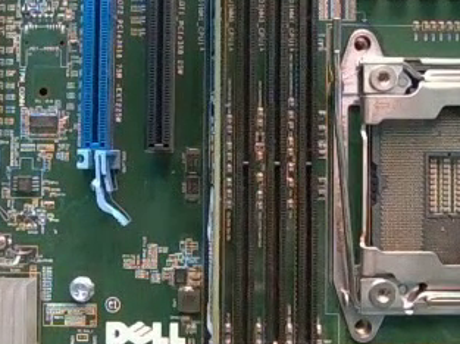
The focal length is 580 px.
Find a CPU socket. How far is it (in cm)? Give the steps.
Position in the image: (453, 218)
Endpoints: (457, 59), (457, 315)
Size in pixels = 315 - 59 = 256 px
Actual size ≈ 8.4 cm
Distance = focal length · actual size / size in pixels = 580 · 8.4 / 256 = 19.0 cm
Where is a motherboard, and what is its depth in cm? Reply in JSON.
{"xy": [143, 81], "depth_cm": 19.5}
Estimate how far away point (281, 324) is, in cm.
18.8
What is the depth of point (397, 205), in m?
0.19
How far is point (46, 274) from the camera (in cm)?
19.3
